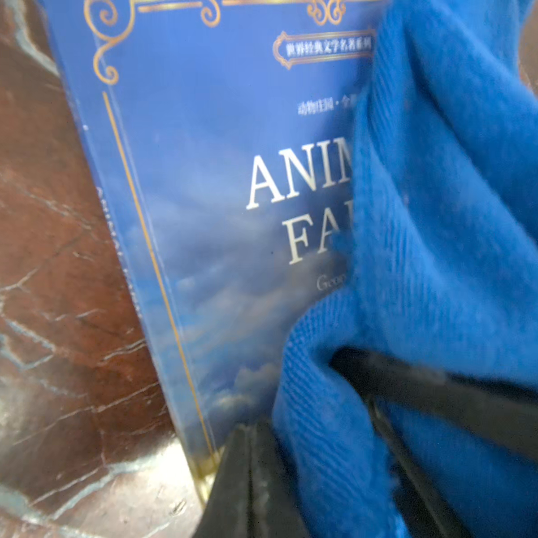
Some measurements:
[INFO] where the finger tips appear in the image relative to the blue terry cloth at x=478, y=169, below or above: below
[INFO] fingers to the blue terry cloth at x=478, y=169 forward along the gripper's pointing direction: 23 mm
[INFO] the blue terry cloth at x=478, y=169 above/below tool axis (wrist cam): up: 73 mm
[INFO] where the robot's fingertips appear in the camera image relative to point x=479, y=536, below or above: above
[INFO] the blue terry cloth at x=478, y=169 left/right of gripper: right
